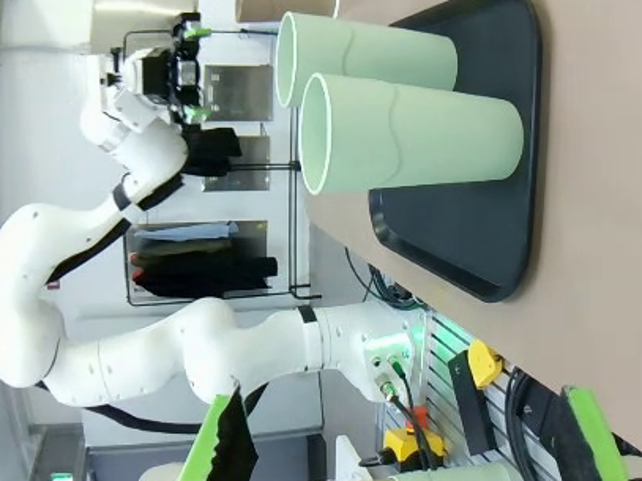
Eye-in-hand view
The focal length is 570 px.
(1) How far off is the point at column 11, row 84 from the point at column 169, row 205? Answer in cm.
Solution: Around 154.2cm, point to point.
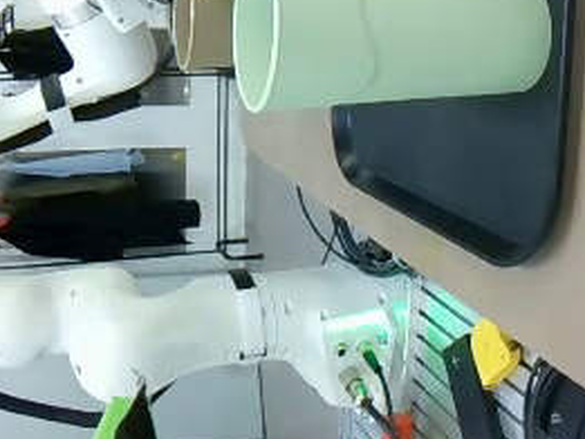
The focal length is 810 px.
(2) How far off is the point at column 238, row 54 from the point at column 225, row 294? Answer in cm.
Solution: Around 55.8cm, point to point.
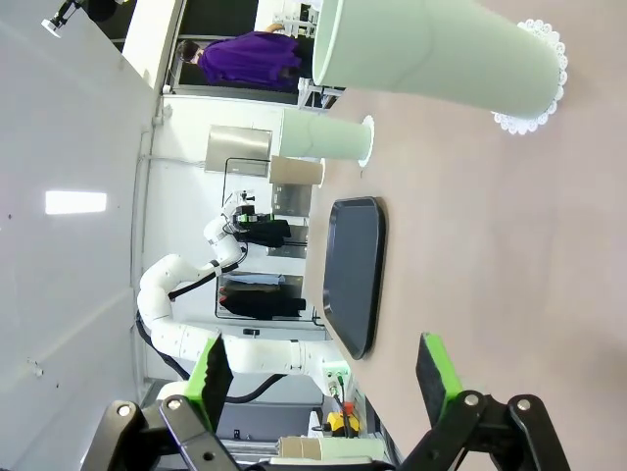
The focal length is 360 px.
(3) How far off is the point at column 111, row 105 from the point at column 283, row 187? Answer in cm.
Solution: Around 224.5cm, point to point.
